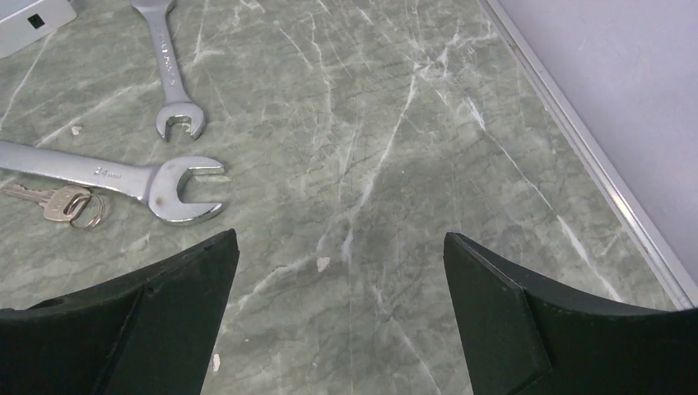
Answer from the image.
A curtain is lowered over the photo from its top edge. Which of the small wrench at (169, 70) or the large wrench at (123, 177) gets covered first? the small wrench
To shift a zoomed-in viewing window from the small wrench at (169, 70) over to the loose small key at (58, 203), would the window move left or right? left
If the photo were a map with north at the top, would the large wrench at (123, 177) be north of the small wrench at (169, 70)? no
Looking from the camera, on which side of the loose small key at (58, 203) would you fail to find the small wrench at (169, 70), left or right? left
